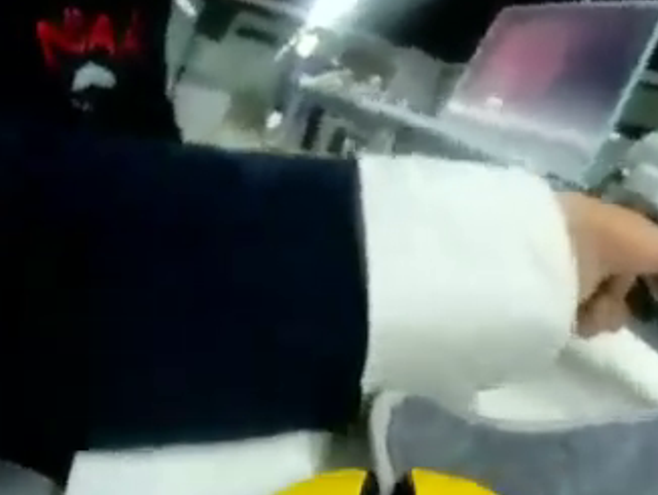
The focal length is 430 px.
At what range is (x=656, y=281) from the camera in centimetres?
21.7

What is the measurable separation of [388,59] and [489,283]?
4743 mm

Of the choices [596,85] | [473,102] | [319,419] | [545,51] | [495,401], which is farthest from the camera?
[473,102]

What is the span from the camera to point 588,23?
1.345 ft

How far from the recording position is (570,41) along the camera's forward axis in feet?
1.43

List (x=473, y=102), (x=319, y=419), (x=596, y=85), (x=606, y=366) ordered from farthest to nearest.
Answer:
(x=473, y=102), (x=596, y=85), (x=606, y=366), (x=319, y=419)

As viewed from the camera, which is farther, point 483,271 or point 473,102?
point 473,102

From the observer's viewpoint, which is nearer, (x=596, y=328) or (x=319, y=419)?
(x=319, y=419)

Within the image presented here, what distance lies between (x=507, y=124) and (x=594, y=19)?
18.7 cm

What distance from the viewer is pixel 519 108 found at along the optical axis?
48.6cm

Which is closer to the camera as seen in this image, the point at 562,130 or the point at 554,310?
the point at 554,310

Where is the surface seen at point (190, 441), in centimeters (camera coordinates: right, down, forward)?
(-4.8, 6.4, 12.9)

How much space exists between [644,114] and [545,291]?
14.062 feet

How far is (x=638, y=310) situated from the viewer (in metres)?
0.24

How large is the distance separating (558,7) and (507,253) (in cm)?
53.7

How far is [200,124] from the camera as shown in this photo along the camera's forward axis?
318.9 cm

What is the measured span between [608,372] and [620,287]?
0.385ft

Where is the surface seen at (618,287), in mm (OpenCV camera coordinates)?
(177, 23, 221)

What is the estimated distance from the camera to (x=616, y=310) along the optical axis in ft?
0.76

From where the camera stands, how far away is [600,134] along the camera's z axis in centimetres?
35.3

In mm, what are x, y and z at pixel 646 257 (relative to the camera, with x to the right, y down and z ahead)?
(175, 3, 191)

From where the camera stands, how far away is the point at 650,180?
222mm

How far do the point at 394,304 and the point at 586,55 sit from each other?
1.466 feet
